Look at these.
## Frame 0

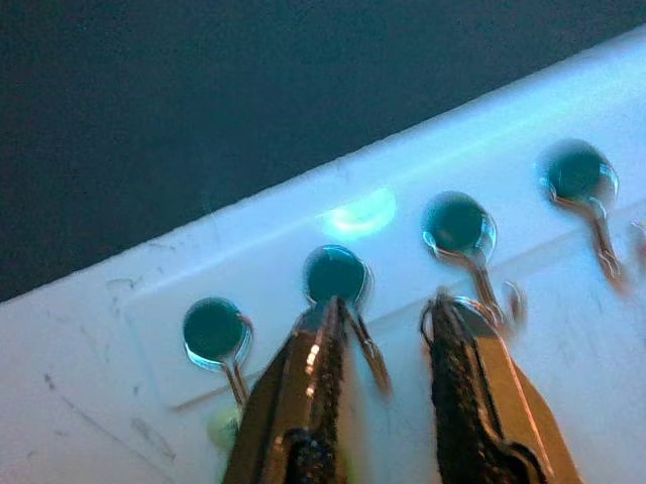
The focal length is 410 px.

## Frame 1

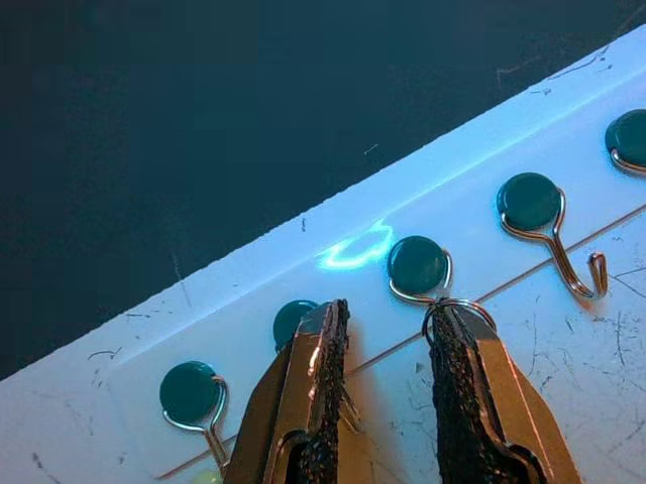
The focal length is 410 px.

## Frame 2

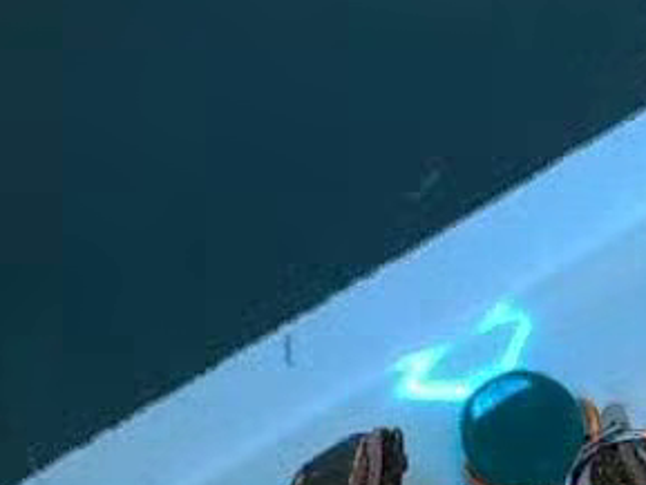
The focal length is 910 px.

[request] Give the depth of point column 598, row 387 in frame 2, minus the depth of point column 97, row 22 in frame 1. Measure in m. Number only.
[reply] -0.028
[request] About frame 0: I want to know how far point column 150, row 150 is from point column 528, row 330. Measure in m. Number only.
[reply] 0.144
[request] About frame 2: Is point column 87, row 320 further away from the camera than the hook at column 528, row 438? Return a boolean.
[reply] True
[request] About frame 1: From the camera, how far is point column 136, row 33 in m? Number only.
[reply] 0.169
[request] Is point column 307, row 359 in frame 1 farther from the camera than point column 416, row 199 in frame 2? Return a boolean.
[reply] False
